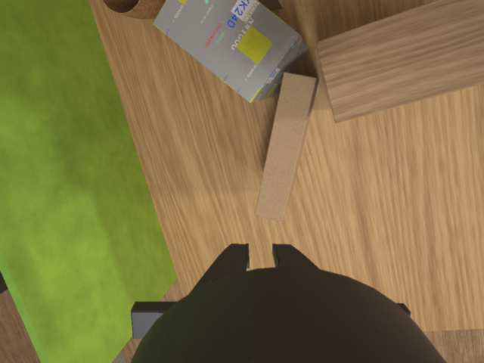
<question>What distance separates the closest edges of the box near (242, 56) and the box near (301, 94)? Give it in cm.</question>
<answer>Approx. 0.5 cm.</answer>
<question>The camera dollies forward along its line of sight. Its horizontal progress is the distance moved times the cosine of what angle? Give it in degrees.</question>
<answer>Approx. 69 deg.</answer>
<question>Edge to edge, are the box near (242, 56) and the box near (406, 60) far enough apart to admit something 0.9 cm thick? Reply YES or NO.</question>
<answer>YES.</answer>
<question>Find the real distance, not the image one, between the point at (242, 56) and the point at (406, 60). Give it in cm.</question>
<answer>Approx. 16.2 cm.</answer>
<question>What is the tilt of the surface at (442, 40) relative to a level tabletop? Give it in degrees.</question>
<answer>Approx. 0 deg.</answer>
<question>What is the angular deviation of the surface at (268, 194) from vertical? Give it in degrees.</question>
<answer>Approx. 90 deg.</answer>
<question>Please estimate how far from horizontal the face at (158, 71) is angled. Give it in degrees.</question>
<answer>Approx. 0 deg.</answer>
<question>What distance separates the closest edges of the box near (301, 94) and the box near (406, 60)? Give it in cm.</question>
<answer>Approx. 0.9 cm.</answer>
